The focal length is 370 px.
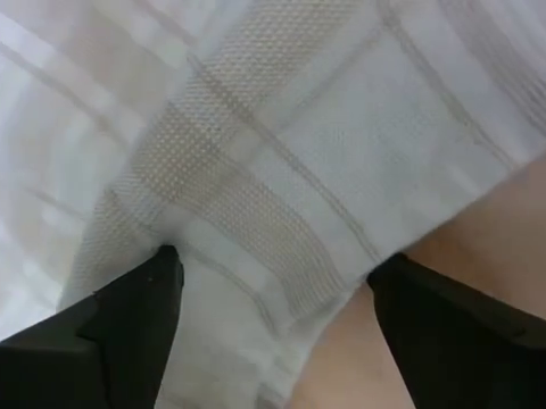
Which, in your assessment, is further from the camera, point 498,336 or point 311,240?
point 311,240

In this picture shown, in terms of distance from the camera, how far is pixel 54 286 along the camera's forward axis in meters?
0.129

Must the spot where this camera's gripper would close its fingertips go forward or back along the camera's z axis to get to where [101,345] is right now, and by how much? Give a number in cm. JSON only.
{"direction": "back", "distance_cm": 5.2}

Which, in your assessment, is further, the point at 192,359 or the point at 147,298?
the point at 192,359

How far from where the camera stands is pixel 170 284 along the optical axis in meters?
0.089

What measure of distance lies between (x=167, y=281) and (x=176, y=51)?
0.204 ft

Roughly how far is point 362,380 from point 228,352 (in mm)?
41

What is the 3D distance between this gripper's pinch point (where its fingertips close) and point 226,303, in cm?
2.2

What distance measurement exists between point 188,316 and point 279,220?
0.043 meters

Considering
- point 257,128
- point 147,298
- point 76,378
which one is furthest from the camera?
point 257,128

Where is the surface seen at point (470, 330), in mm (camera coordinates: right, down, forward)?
(36, 23, 69)

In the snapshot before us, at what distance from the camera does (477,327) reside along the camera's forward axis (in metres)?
0.067

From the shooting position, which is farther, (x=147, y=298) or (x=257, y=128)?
(x=257, y=128)

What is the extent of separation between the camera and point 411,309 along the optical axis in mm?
87

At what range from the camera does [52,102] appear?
4.40 inches

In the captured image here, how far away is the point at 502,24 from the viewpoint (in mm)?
86

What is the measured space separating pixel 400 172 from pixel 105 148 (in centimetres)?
8.7

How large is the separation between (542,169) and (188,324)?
106 millimetres

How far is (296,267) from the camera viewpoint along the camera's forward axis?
10.6cm

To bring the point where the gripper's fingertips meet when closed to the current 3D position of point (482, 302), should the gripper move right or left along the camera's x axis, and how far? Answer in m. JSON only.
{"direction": "right", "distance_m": 0.036}

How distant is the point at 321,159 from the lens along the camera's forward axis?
0.099 m

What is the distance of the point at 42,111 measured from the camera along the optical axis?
0.371 ft

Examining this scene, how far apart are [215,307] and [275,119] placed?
5.9cm

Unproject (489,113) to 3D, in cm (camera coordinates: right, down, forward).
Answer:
(5.3, -2.2, 9.2)

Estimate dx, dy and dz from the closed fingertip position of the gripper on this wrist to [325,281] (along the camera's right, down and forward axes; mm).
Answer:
(10, 3, -4)

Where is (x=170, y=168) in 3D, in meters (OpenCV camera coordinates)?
(-0.028, -0.010, 0.098)

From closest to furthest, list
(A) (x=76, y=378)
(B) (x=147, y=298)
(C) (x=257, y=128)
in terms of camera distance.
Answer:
(A) (x=76, y=378) → (B) (x=147, y=298) → (C) (x=257, y=128)
